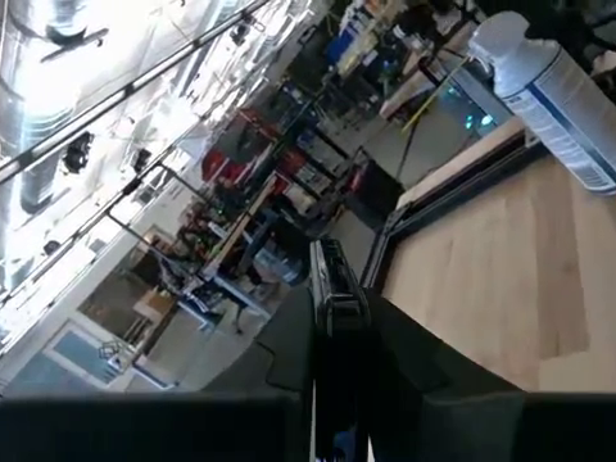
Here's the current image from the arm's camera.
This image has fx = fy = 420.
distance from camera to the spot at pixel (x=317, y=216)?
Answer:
4.697 m
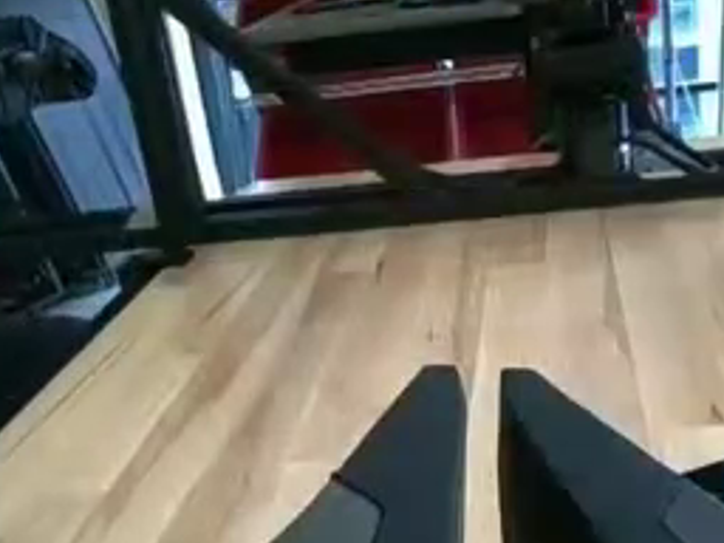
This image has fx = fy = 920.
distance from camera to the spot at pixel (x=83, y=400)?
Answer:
0.564 m
